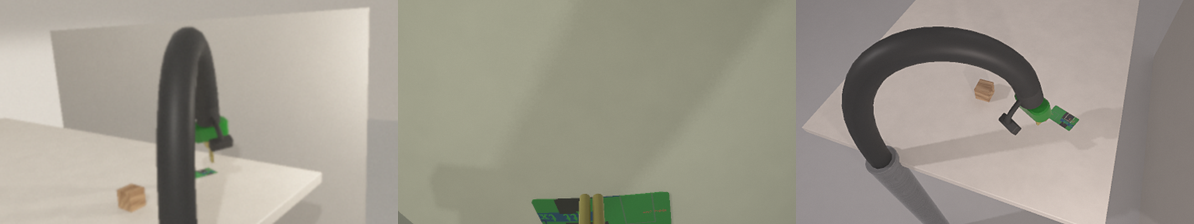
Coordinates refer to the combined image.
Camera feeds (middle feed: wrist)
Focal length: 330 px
Q: I'm trying to aim at the card at (620, 218) — tell me the sideways and up/down shift. Give it in cm. Round it. Tell me briefly.
A: 2cm right and 8cm down in the end effector's frame.
Q: Compute the distance along the gripper's forward axis from the finger tips to the card at (620, 218). Give it in cm. Round it. Tell me briefly.
A: The card at (620, 218) is 8cm ahead.
